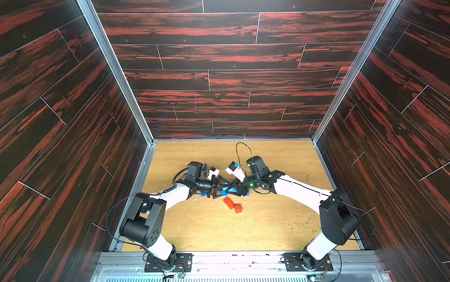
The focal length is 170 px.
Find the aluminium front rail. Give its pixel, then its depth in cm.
(207, 266), 75.2 cm
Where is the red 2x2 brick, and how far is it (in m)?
(238, 208), 0.873 m
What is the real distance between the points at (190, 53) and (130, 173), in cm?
74.1
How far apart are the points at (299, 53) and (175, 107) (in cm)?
71.7
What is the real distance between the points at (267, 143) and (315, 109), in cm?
35.9
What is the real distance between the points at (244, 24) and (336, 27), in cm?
39.7
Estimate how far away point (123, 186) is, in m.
0.96
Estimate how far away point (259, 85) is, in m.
0.92
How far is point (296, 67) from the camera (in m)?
0.86
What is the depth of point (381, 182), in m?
0.73
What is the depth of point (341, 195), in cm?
47.3
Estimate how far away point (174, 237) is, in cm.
83.0
